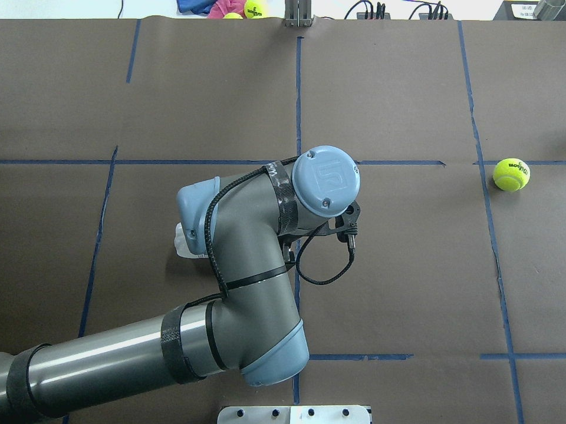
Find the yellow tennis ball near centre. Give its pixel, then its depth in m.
(512, 175), 0.825 m
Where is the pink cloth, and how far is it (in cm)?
(220, 8), 116.0 cm
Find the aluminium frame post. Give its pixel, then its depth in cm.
(298, 13), 99.0 cm
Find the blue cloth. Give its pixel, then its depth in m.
(201, 6), 1.173 m
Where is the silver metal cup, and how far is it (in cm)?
(546, 10), 107.9 cm
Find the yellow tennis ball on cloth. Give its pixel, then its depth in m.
(253, 9), 1.118 m
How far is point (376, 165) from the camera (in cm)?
89.5
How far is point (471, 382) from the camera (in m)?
0.740
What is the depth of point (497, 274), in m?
0.816
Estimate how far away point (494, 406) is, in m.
0.730
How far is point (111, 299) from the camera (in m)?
0.790
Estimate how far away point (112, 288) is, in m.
0.795
